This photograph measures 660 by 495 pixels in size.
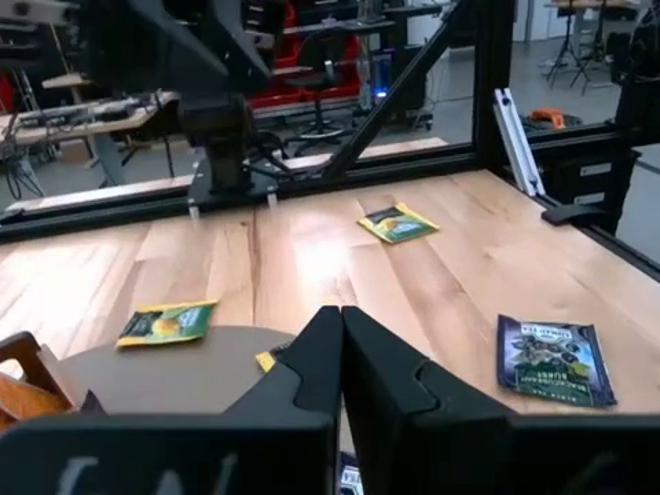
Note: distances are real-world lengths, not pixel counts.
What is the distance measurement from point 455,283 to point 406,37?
11.751 feet

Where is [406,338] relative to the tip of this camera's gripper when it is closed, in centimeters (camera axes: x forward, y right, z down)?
(23.4, 5.5, 5.0)

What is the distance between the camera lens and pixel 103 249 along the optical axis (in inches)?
21.07

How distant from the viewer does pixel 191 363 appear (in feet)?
1.101

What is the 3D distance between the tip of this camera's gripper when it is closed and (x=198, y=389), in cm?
23.8

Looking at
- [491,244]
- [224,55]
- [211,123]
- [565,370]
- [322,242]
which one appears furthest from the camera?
[211,123]

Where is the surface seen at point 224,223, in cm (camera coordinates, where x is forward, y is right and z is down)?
(56.7, -13.6, -3.1)

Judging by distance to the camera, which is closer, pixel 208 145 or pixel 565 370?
pixel 565 370

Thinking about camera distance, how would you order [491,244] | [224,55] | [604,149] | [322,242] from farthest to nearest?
[604,149] > [322,242] > [491,244] > [224,55]

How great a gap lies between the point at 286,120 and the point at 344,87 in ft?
1.760

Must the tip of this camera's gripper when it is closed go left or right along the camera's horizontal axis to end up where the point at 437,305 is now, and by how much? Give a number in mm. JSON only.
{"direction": "right", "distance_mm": 86}

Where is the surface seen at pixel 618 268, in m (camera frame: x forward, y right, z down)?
(0.402, 0.250, 0.019)

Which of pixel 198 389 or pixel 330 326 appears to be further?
pixel 198 389

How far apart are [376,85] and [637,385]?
364.3cm

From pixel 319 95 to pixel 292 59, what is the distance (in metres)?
0.356

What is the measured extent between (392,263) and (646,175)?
9.219 feet

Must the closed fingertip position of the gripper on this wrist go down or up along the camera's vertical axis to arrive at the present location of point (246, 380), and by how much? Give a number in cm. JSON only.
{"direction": "down", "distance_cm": 7.5}

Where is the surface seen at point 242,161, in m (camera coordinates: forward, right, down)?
(0.596, -0.118, -0.116)

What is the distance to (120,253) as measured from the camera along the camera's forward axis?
1.704ft

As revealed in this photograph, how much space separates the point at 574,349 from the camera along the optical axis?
12.22 inches

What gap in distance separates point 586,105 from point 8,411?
399.3 cm

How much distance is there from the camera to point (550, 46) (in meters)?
5.164

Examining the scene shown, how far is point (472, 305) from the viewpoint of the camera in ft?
1.219

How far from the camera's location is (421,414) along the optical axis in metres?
0.059

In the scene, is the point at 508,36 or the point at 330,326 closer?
the point at 330,326

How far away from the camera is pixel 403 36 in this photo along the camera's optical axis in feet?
11.569

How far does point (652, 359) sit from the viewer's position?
305 mm
